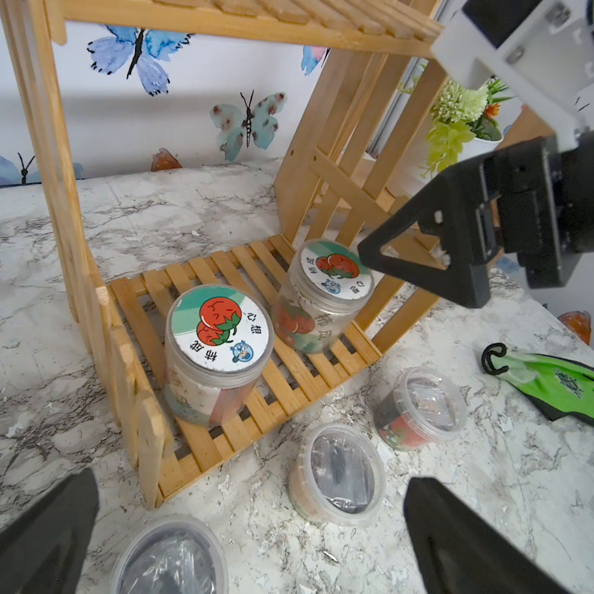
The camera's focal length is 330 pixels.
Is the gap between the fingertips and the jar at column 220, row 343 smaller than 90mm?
No.
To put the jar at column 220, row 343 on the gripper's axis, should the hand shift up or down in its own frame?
Down.
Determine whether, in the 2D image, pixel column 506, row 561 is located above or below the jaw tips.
Below.
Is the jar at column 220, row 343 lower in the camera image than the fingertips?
No.
